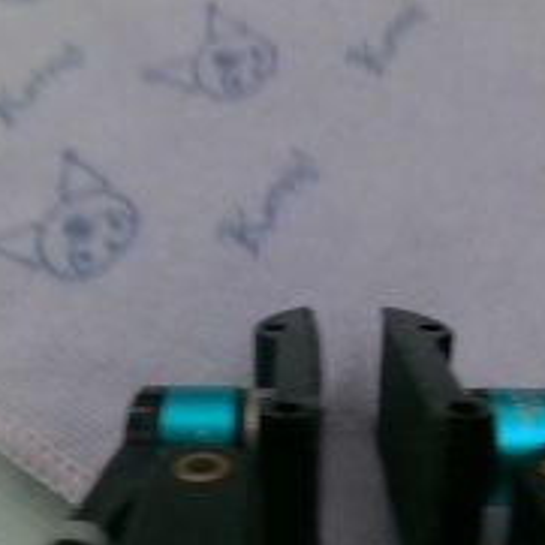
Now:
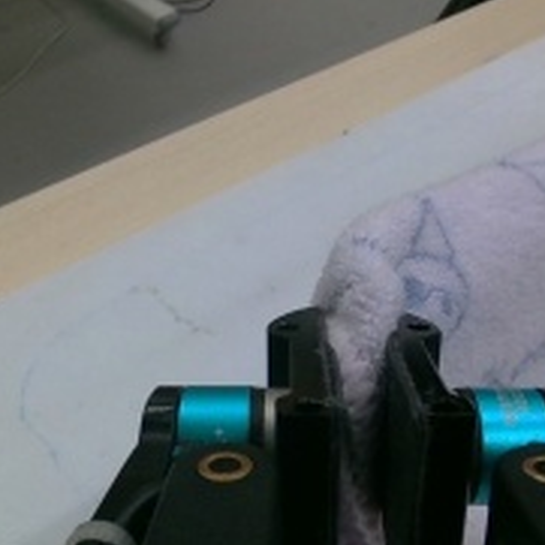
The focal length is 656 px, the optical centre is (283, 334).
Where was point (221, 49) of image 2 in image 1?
out of view
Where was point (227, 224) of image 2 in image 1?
out of view
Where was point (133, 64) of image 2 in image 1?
out of view
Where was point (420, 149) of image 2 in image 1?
out of view
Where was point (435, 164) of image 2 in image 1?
out of view
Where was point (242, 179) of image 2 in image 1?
out of view
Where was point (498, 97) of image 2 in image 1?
out of view
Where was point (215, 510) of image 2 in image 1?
on the gripper
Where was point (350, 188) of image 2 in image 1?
out of view
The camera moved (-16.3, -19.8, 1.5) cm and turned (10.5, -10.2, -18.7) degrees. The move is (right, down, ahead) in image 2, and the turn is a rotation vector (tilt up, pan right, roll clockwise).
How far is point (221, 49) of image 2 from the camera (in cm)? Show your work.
In image 1: out of view, so can't triangulate
Depth by eye ≈ 159.1 cm
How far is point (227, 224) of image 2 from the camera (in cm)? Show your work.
In image 1: out of view, so can't triangulate
Depth by eye ≈ 30.7 cm
